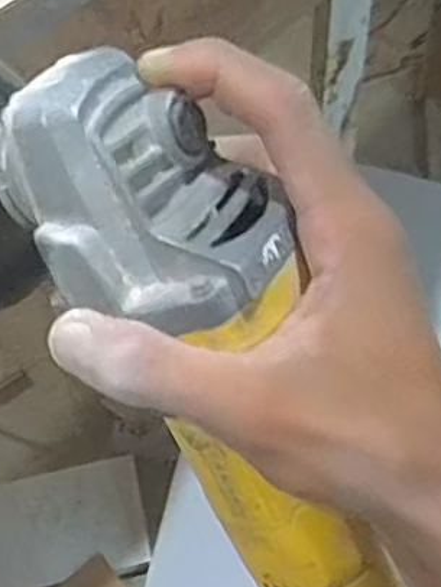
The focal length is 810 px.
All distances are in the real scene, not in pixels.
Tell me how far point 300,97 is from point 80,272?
0.257 ft

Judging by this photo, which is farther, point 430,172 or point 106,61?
point 430,172

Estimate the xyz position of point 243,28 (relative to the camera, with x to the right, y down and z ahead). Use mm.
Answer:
(16, -196, 612)

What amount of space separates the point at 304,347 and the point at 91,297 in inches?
2.47

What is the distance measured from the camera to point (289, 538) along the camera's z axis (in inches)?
11.33

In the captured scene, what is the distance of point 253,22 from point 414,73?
1.088 meters

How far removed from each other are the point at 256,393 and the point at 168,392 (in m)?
0.024

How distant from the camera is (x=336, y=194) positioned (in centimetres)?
23.4

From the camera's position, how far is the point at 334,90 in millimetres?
842

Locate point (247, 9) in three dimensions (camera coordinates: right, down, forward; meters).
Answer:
(0.019, -0.208, 0.608)

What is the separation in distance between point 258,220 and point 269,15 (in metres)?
0.447

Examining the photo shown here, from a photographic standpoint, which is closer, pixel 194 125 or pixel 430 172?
pixel 194 125

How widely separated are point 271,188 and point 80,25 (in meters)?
0.271

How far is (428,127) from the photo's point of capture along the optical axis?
154.0 centimetres

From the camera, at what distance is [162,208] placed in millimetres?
240

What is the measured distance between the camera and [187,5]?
545mm

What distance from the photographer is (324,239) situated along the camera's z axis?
236 millimetres

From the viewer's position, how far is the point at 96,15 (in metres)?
0.474

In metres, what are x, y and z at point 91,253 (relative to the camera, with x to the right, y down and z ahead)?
(-0.036, -0.011, 0.225)

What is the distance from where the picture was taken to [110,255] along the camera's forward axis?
230mm
